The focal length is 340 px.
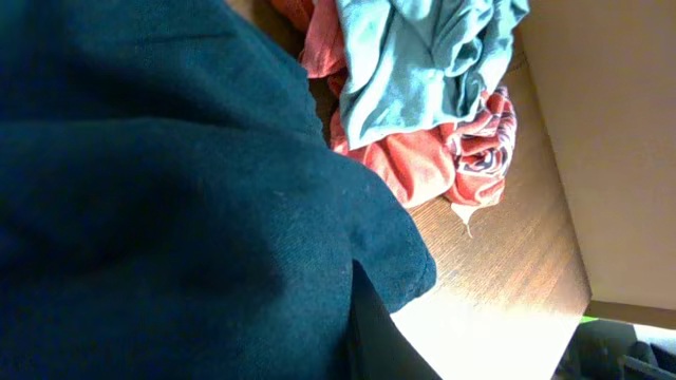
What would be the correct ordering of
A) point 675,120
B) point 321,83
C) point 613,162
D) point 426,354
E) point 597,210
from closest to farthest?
point 321,83 < point 426,354 < point 675,120 < point 613,162 < point 597,210

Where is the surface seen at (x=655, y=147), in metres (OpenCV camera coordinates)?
(0.395, -0.051, 0.418)

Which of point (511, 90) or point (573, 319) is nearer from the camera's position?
point (511, 90)

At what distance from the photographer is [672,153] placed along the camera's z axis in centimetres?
41.0

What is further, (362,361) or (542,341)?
(542,341)

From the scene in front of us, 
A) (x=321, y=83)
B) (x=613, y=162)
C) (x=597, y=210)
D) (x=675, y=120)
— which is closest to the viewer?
(x=321, y=83)

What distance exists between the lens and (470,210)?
367 mm

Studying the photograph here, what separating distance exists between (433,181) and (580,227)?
1.254ft

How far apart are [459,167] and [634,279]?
416mm

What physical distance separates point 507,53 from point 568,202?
381 mm

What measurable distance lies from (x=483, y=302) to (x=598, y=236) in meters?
0.287

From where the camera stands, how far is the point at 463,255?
35.2cm

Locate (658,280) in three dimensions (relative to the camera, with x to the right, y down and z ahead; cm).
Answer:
(45.7, 12.9, 48.0)

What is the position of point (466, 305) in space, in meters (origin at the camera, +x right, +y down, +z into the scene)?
(0.133, 0.119, 0.346)

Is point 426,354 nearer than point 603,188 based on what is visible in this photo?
Yes

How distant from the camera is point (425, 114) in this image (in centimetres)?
24.9

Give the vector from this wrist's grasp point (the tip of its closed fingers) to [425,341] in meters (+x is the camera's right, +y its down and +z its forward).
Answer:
(0.081, 0.102, 0.210)

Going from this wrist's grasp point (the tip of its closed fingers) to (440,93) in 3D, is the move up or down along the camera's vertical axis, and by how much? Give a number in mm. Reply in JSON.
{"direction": "up", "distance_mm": 104}

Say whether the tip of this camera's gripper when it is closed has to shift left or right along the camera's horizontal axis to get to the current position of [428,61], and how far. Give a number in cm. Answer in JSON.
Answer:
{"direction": "right", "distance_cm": 6.5}

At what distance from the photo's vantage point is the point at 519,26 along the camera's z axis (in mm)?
471

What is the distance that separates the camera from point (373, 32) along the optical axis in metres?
0.222

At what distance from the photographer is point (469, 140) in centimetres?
28.8

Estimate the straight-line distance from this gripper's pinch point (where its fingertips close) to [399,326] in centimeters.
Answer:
21.9

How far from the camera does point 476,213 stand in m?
0.376

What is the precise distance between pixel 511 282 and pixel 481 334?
8.5 cm

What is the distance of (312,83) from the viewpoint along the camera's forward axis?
0.857 ft

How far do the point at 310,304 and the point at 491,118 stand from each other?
26.7 cm
